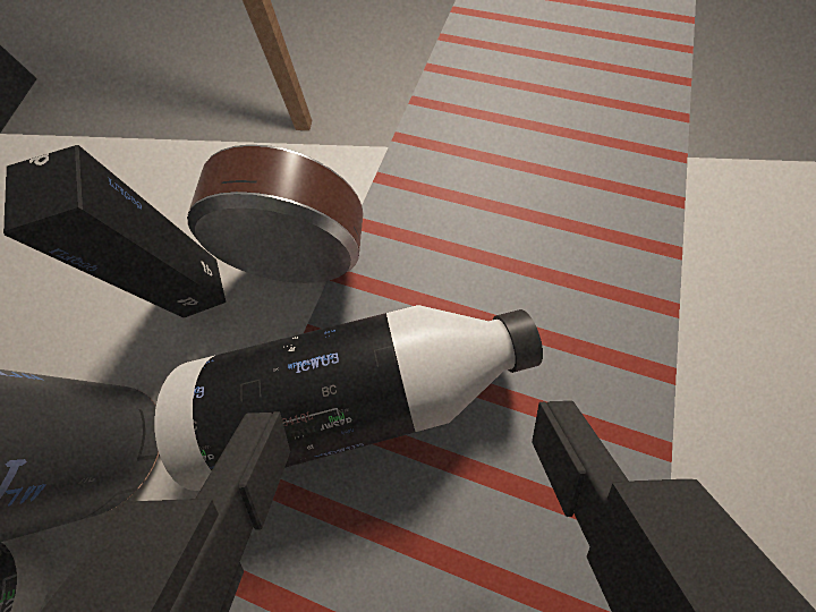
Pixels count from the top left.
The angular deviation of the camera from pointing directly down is 20 deg.
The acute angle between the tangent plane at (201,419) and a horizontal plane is 7 deg.
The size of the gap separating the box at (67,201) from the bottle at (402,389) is 46 millimetres.
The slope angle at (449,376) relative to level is 36 deg.
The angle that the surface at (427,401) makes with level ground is 41 deg.
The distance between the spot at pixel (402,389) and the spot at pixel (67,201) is 145 millimetres.
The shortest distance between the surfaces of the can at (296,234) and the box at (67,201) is 13 millimetres.
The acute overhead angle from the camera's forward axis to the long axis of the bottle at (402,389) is 80 deg.
